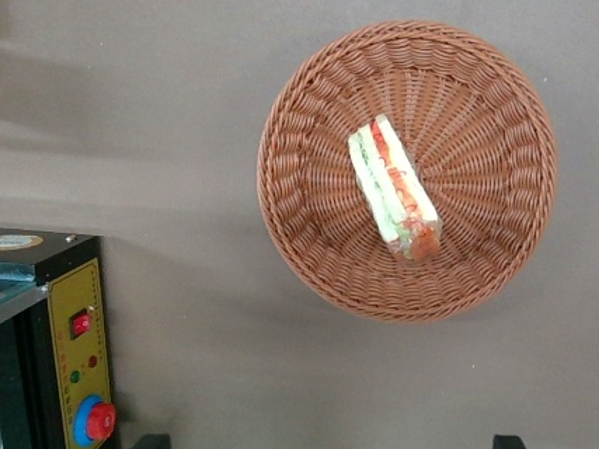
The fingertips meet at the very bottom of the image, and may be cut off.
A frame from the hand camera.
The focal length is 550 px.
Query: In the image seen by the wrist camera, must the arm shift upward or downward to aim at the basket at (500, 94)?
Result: Up
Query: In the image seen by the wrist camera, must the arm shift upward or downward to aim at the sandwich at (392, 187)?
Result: Up
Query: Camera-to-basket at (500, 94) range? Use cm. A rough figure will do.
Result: 53 cm
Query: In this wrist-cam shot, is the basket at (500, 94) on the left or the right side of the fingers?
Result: Right
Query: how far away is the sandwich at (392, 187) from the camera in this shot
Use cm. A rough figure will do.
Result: 49 cm
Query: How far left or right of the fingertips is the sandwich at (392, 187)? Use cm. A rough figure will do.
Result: Right by 3 cm
